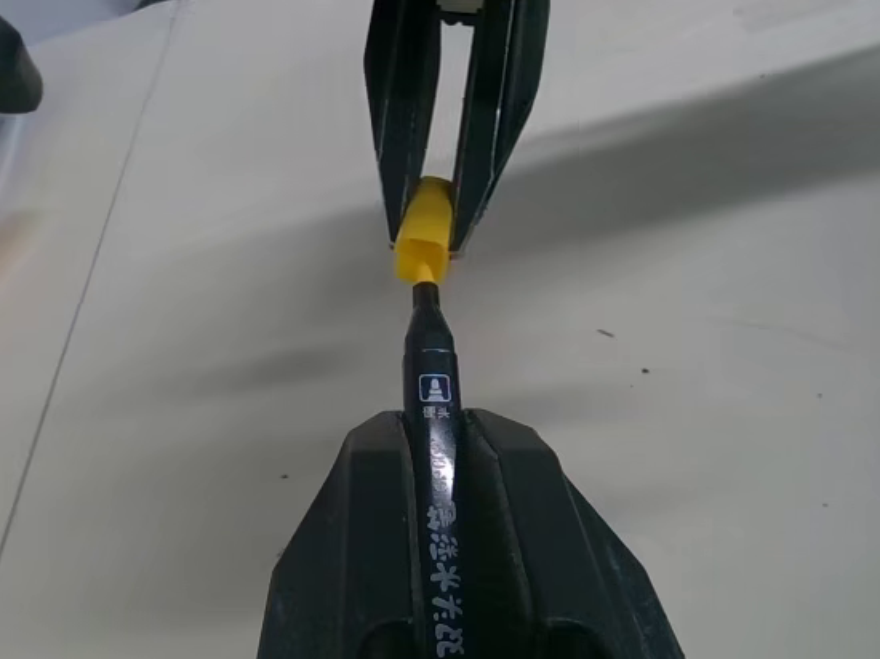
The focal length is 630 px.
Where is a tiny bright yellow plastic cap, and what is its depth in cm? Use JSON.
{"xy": [423, 240], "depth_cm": 12.3}
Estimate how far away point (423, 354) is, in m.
0.10
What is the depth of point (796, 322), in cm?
19.0
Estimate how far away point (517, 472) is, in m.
0.07
